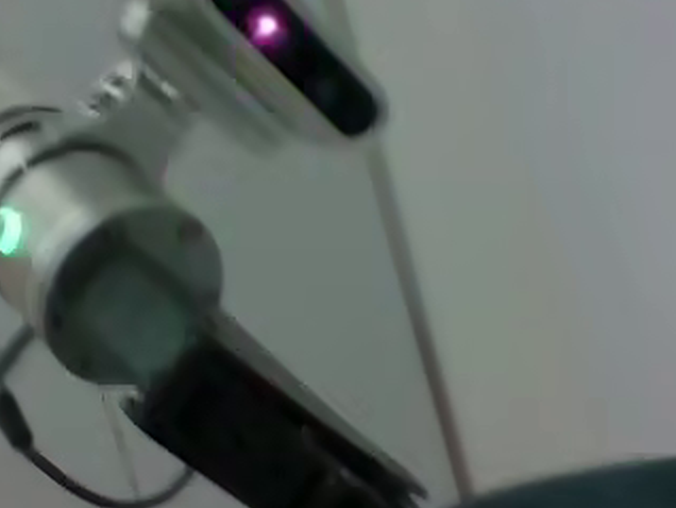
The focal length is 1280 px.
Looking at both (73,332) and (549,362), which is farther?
(549,362)

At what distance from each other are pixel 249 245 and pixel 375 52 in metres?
0.280

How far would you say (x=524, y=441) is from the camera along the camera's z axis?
117.5cm

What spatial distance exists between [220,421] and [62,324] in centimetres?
5.5

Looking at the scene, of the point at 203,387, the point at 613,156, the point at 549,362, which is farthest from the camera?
the point at 549,362

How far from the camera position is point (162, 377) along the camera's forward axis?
0.355 m

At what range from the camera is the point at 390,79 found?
1193 mm

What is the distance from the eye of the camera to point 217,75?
0.417 metres

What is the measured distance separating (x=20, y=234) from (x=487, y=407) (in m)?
0.906

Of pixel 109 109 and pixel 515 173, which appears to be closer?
pixel 109 109

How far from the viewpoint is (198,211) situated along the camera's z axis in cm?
136.4

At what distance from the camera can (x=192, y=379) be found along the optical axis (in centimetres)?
34.9

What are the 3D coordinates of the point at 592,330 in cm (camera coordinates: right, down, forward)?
(18.5, 5.6, 95.9)

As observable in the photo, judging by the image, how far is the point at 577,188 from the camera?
90.1cm

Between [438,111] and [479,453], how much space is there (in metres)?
0.390

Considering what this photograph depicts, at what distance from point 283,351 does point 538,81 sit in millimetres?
594

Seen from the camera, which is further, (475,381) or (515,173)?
(475,381)

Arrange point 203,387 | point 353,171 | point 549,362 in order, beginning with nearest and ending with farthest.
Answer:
point 203,387
point 549,362
point 353,171

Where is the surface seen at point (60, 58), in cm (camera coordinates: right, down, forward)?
(-28.4, -20.1, 130.8)

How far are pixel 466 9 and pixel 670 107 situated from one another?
25.7 cm

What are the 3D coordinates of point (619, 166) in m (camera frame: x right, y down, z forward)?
(0.178, -0.055, 0.835)

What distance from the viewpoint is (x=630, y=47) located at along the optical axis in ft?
2.549

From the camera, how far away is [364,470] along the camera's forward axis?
0.357m
